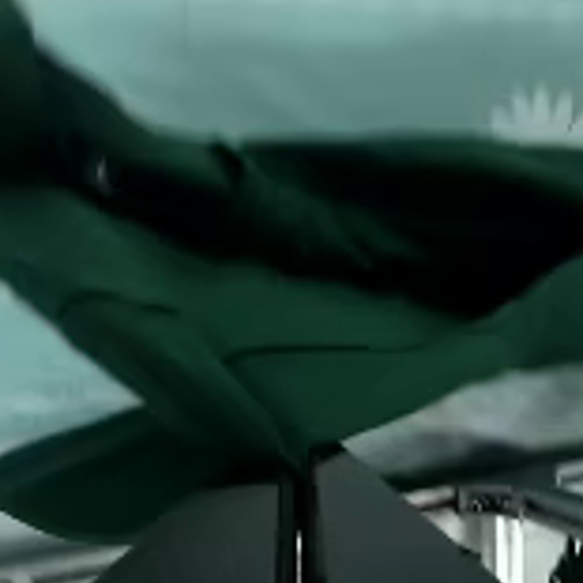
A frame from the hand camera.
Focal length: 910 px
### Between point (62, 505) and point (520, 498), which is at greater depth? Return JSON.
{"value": "point (520, 498)"}

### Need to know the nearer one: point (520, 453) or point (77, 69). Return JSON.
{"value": "point (77, 69)"}

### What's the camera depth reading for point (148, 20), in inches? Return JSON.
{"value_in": 18.9}

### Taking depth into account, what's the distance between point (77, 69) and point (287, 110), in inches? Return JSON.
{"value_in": 4.5}

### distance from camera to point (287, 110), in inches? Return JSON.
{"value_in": 19.9}

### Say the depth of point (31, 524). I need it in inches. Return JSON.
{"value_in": 17.4}

